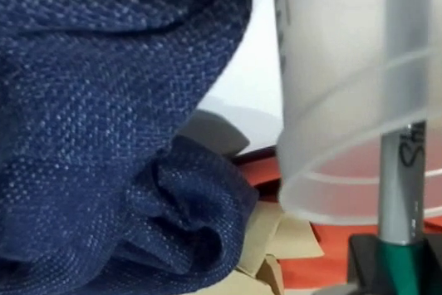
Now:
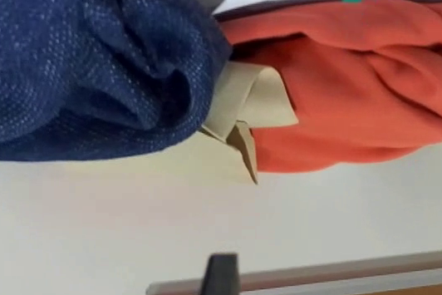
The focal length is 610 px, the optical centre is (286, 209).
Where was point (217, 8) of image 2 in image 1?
[240, 151]
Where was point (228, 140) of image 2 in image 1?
[258, 275]
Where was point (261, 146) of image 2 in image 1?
[287, 270]
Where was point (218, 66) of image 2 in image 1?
[247, 217]
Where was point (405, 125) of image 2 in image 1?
hidden
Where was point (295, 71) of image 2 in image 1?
hidden
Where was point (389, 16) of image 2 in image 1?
hidden
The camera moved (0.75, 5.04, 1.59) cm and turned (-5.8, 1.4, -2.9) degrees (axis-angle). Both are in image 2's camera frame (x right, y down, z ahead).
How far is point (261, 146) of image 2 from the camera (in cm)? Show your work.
Match in image 1: (287, 270)
Lens distortion: small
Without the rotation = (287, 270) rotated by (5.8, -1.4, 2.9) degrees = (271, 208)
Parallax in y = 208 − 146 = 62 px
Pixels from centre = 208 − 209 = -1 px
Depth = (focal length × move down − pixels from centre × move ahead) / parallax = (610 × 5.04 − (-1) × 1.59) / 62 = (3074.4 − (-1.59)) / 62 = 3075.99 / 62 = 49.6 cm
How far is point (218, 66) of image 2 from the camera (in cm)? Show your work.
Match in image 1: (247, 217)
Lens distortion: small
Without the rotation = (247, 217) rotated by (5.8, -1.4, 2.9) degrees = (233, 153)
Parallax in y = 153 − 66 = 87 px
Pixels from centre = 153 − 209 = -56 px
Depth = (focal length × move down − pixels from centre × move ahead) / parallax = (610 × 5.04 − (-56) × 1.59) / 87 = (3074.4 − (-89.04)) / 87 = 3163.44 / 87 = 36.4 cm
